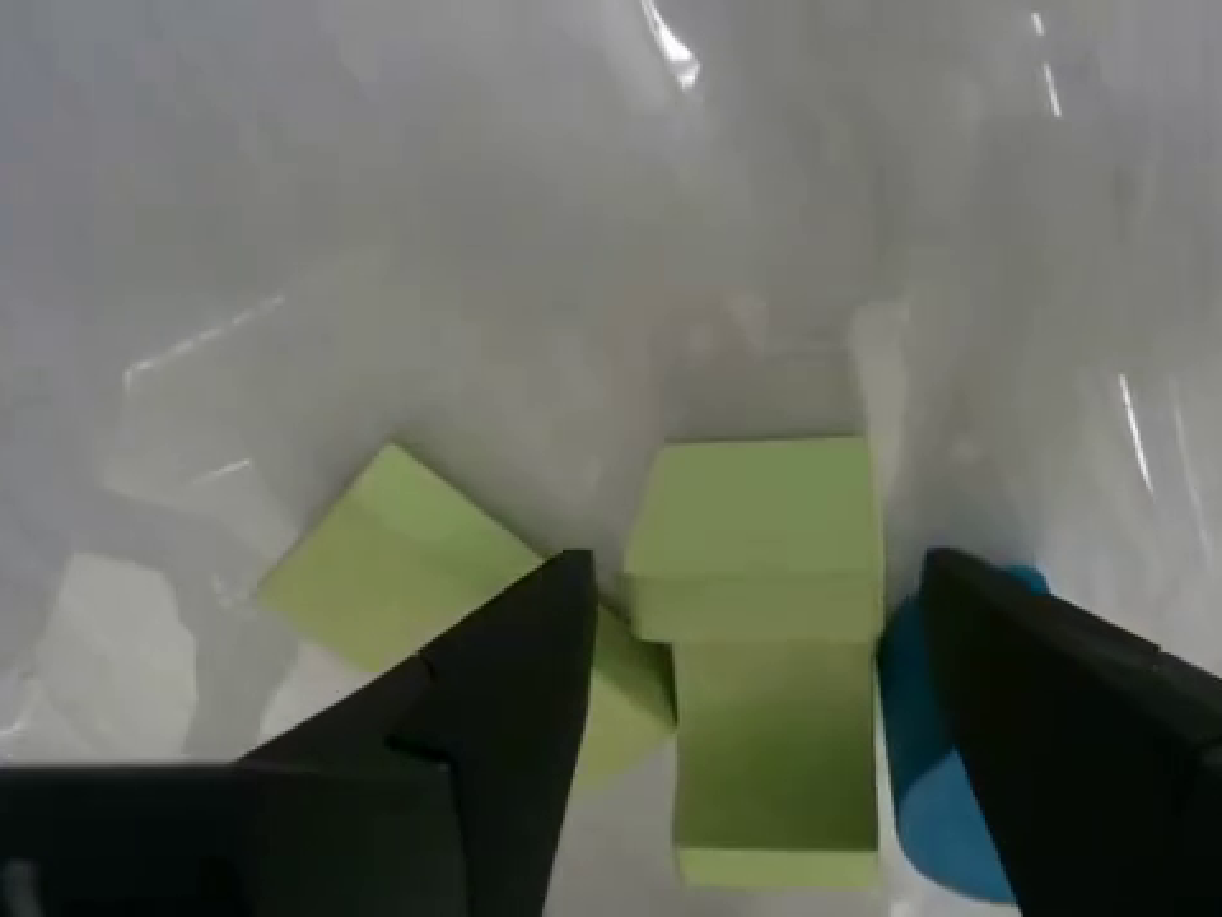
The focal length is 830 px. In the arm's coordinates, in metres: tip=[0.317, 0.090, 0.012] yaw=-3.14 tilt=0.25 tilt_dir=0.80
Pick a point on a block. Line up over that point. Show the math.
Block: pixel (752, 556)
Where the gripper would land: (780, 593)
Gap right in the image ~ -0.004 m
Gap up in the image ~ 0.010 m
Image right, in the arm's axes = (cos(yaw), sin(yaw)) = (cos(-3.14), sin(-3.14)) = (-1.000, -0.002)
Image up, in the arm's axes = (-sin(yaw), cos(yaw)) = (0.002, -1.000)
Move = gap right * image right + gap up * image up = -0.004 * (-1.000, -0.002) + 0.010 * (0.002, -1.000) = (0.004, -0.010) m
Target = tip + move = (0.317, 0.090) + (0.004, -0.010) = (0.321, 0.080) m
Distance to move = sqrt(0.004**2 + (-0.010)**2) = 0.011 m
Already lined up (within 0.02 m)? 0.011 < 0.02, so yes
